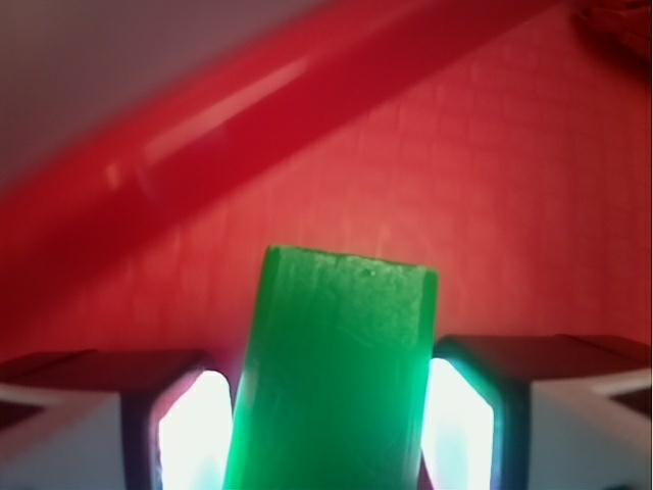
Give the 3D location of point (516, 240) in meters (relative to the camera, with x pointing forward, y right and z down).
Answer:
(0.077, 0.048, -0.002)

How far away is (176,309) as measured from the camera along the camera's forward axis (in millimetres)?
75

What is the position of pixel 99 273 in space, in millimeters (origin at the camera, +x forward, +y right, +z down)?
(76, -49, 5)

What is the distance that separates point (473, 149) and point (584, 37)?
5.3 centimetres

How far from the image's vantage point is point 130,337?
74 mm

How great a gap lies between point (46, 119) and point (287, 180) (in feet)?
0.216

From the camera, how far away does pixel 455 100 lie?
0.269 ft

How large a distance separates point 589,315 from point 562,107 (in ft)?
0.174

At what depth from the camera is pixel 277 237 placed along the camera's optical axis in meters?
0.077

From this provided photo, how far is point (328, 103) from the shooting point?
0.267ft

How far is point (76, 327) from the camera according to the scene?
0.074 metres

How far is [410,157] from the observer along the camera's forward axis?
8.0 centimetres

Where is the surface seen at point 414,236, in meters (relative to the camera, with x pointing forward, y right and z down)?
(0.077, 0.024, -0.003)

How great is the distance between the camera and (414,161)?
0.080 metres

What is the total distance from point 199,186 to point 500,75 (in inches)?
3.19

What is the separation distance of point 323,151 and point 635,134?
85mm

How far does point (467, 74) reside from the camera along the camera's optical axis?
83 mm

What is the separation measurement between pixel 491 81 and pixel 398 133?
0.096 ft
